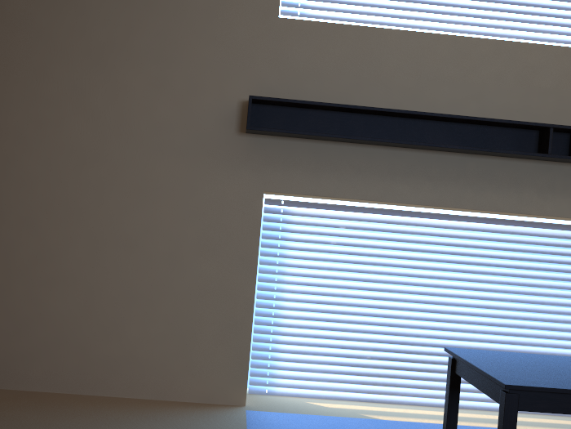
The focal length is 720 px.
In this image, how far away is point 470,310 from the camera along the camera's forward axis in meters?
5.17

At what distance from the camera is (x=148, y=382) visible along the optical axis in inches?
183

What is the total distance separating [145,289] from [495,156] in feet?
8.06

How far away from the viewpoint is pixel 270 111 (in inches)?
184

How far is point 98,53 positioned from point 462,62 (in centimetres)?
238

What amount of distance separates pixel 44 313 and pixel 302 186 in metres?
1.84

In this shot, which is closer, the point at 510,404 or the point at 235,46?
the point at 510,404

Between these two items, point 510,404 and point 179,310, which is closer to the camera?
point 510,404

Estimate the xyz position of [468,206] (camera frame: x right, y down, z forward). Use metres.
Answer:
(1.21, -0.05, 4.80)

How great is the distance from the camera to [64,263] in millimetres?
4613

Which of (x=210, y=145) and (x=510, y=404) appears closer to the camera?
(x=510, y=404)

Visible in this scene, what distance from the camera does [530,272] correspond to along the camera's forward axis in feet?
17.1

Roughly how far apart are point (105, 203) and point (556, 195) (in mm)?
2971

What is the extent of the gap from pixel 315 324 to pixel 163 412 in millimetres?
1257

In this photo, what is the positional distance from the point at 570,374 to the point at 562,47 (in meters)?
2.39

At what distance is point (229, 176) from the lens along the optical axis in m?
4.69

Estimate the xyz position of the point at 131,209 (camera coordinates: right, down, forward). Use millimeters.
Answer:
(-991, -32, 4645)

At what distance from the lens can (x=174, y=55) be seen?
467 centimetres

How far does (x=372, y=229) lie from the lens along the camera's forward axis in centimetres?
510

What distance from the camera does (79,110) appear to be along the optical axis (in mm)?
4624

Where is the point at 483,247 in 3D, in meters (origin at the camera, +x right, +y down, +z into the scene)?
(1.40, 0.23, 5.15)
